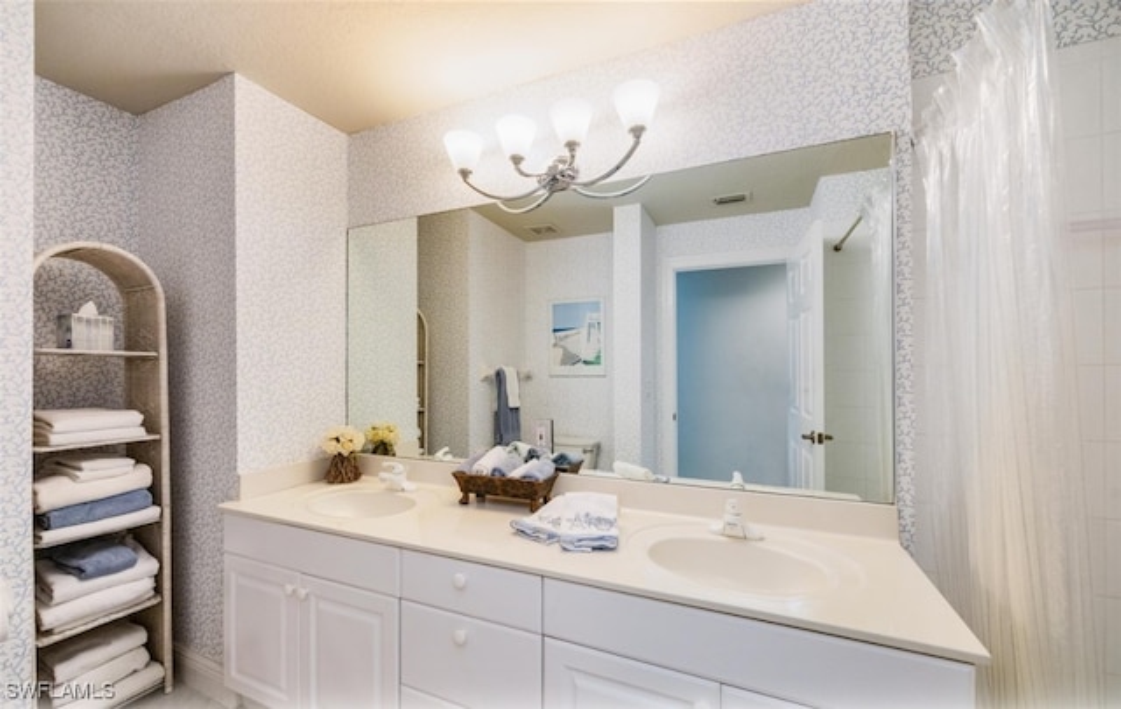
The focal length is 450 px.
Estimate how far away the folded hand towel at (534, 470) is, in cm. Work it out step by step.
Opposite edges: (509, 473), (554, 473)
Real span ≈ 16.0 cm
Span in pixels = 554 - 509 = 45 px
Distance from the camera = focal length · real span / span in pixels = 450 · 16.0 / 45 = 160.0 cm
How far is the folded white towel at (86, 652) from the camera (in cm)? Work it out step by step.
Opposite edges: (43, 668), (144, 628)
Real span ≈ 37.6 cm
Span in pixels = √((144 - 43)² + (668 - 628)²) = 109 px
Distance from the camera = focal length · real span / span in pixels = 450 · 37.6 / 109 = 155.2 cm
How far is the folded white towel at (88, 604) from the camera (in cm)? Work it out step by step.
Opposite edges: (37, 617), (153, 593)
Real span ≈ 38.9 cm
Span in pixels = √((153 - 37)² + (617 - 593)²) = 118 px
Distance from the camera = focal length · real span / span in pixels = 450 · 38.9 / 118 = 148.3 cm
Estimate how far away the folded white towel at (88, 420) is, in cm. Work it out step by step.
Opposite edges: (35, 421), (144, 417)
Real span ≈ 35.9 cm
Span in pixels = √((144 - 35)² + (421 - 417)²) = 109 px
Distance from the camera = focal length · real span / span in pixels = 450 · 35.9 / 109 = 148.2 cm
